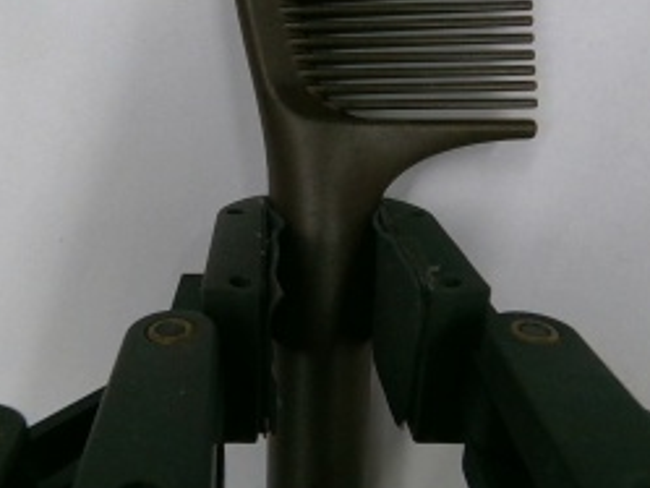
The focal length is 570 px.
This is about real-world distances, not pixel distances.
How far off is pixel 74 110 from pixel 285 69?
0.163 feet

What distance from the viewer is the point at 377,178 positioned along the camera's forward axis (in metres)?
0.09

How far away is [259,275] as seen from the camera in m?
0.08

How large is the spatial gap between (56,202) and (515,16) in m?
0.09

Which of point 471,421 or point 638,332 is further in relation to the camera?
point 638,332

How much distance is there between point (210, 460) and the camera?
52mm

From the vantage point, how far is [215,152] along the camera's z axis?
110mm

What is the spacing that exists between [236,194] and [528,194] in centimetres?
5.5

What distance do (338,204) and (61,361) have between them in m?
0.07

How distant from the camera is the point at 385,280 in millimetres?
86

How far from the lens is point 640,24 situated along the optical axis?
101 mm

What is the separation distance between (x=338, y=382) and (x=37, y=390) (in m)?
0.07

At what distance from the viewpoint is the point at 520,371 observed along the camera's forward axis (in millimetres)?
65

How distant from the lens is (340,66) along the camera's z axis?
3.50 inches

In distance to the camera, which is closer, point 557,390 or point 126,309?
point 557,390

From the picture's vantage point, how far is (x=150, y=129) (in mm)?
110

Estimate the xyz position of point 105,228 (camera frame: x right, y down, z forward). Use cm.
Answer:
(-4.5, -0.3, 11.4)

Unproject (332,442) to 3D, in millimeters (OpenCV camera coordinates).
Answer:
(1, 33, 93)

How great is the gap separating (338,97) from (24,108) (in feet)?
0.22

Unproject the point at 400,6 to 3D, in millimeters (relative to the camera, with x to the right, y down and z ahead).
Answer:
(11, -36, 88)

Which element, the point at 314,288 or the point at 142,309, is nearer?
the point at 314,288

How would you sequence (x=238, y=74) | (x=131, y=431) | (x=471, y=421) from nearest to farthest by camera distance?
(x=131, y=431), (x=471, y=421), (x=238, y=74)

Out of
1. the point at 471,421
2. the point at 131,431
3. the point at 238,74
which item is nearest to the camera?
the point at 131,431
